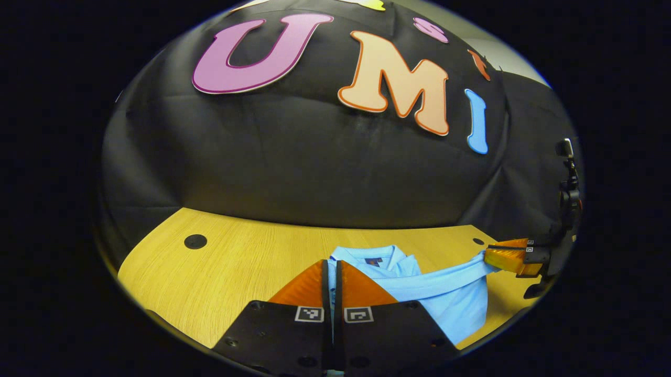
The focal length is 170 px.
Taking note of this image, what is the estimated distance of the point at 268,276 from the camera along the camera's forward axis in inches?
8.36

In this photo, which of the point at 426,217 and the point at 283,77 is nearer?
the point at 283,77

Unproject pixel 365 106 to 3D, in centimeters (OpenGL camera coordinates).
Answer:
(6.4, 20.6, -30.8)

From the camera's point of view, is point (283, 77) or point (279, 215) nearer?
point (283, 77)

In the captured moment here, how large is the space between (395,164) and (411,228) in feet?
0.809

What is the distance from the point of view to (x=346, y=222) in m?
0.409

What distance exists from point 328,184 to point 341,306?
0.302 metres

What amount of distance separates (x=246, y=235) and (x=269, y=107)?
0.295m

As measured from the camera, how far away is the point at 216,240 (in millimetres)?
255

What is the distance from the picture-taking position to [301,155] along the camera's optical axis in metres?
0.324

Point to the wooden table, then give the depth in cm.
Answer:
(246, 262), 23.0 cm

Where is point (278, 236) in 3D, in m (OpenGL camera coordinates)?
(-0.119, -0.105, -0.323)

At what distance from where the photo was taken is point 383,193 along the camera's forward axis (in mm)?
400

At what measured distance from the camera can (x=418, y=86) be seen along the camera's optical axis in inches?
12.09

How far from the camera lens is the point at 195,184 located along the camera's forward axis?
0.289 m

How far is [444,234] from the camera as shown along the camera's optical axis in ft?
1.374

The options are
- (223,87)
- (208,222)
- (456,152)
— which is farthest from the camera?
(456,152)

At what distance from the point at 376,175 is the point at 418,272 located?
0.253m
